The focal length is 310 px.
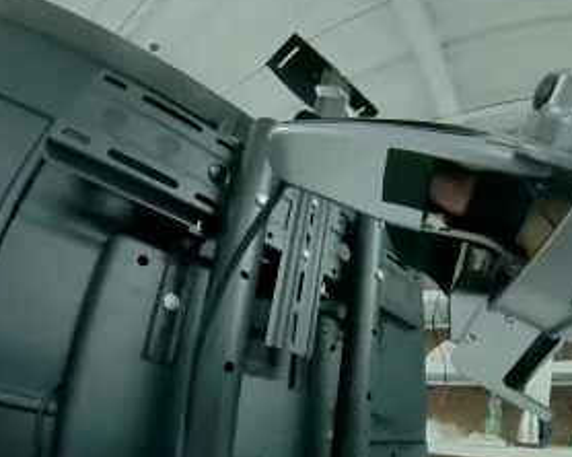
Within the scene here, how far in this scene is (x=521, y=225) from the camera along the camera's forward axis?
0.085m

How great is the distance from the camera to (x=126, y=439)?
0.253 meters

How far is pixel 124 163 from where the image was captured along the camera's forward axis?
33.0cm

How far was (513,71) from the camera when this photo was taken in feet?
4.892

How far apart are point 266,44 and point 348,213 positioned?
161.2cm

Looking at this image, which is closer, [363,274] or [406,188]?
[406,188]

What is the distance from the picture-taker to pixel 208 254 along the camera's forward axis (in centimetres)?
38.8

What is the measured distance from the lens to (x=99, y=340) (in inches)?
11.51

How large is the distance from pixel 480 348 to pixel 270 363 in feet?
1.072

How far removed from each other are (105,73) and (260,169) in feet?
0.731

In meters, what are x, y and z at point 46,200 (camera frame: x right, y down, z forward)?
(-0.280, -0.048, 0.338)

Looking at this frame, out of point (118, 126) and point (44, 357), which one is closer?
point (44, 357)

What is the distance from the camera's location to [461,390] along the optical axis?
174.8cm

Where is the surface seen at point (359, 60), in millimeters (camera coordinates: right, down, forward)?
(381, -962, 1734)

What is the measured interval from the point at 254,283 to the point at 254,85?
1.971 m

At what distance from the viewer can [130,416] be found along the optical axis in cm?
26.7

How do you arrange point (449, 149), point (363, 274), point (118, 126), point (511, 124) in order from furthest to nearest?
point (511, 124), point (363, 274), point (118, 126), point (449, 149)
